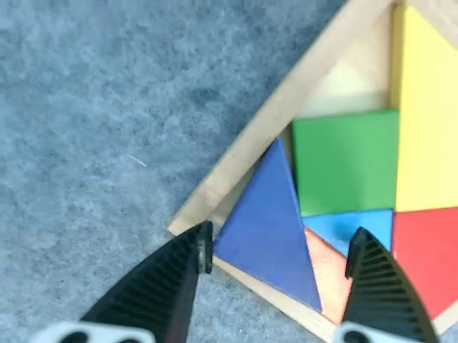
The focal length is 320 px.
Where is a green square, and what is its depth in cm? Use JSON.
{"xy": [343, 161], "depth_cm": 11.3}
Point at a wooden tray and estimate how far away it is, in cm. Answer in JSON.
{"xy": [280, 100], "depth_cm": 10.9}
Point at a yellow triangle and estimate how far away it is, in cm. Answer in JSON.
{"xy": [426, 107], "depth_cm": 10.7}
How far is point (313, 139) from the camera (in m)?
0.111
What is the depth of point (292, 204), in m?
0.112
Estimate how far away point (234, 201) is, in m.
0.128
